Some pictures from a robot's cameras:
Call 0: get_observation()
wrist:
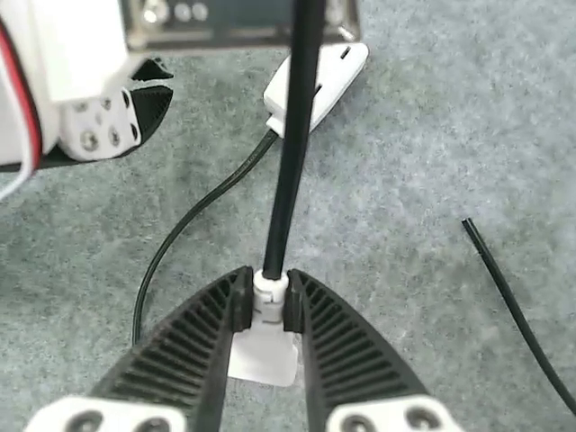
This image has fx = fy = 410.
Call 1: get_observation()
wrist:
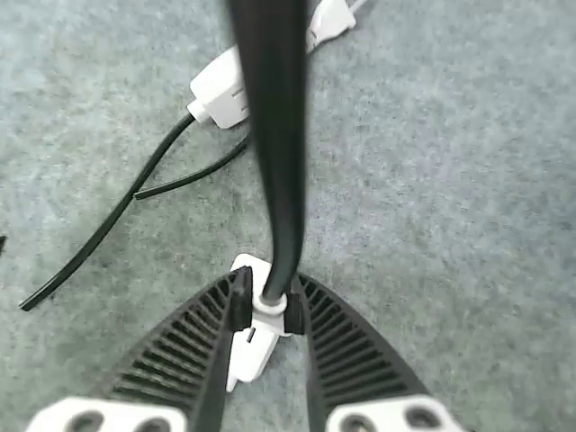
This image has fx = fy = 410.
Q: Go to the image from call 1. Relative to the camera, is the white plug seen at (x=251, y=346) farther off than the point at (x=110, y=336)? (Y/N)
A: N.
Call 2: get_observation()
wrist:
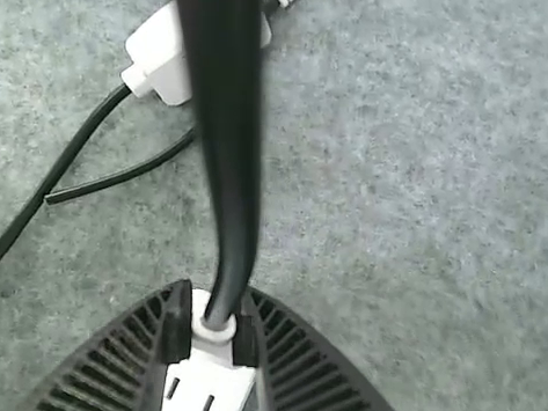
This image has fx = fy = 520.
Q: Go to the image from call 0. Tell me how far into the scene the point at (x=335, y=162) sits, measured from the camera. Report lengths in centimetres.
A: 21.8cm.
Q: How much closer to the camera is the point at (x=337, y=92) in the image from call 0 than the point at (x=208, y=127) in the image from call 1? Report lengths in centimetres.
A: 3.2cm.
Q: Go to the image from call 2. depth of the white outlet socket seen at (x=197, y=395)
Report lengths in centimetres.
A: 16.7cm.
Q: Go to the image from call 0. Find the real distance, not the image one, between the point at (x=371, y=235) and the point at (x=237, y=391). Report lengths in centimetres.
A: 10.4cm.
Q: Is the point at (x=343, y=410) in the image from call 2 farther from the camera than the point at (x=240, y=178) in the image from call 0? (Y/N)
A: N.
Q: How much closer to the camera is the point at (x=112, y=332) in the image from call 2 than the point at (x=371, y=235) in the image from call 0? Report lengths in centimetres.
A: 10.7cm.
